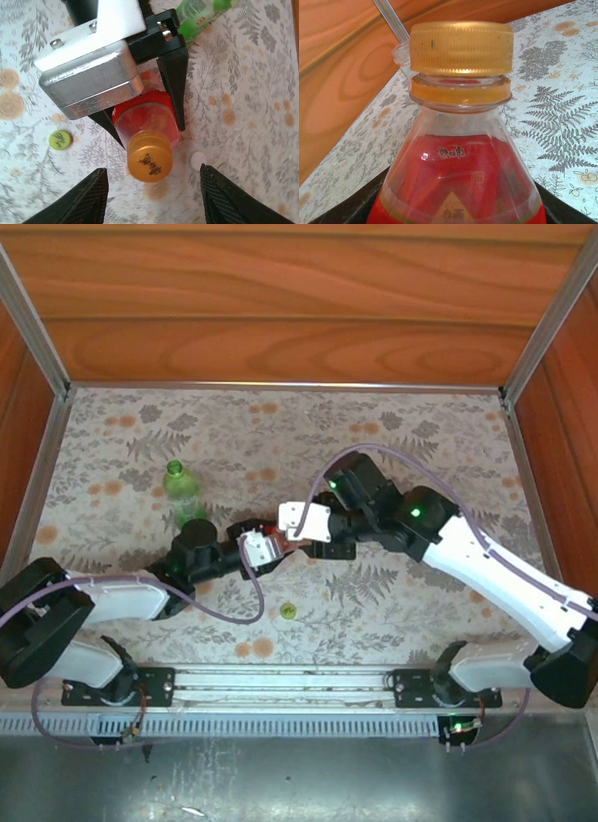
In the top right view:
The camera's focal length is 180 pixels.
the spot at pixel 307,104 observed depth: 19.8 in
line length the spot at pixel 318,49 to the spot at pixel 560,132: 25.2 in
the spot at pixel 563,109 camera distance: 10.0 in
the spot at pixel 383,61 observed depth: 28.4 in
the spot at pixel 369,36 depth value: 26.4 in
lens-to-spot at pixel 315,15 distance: 20.8 in
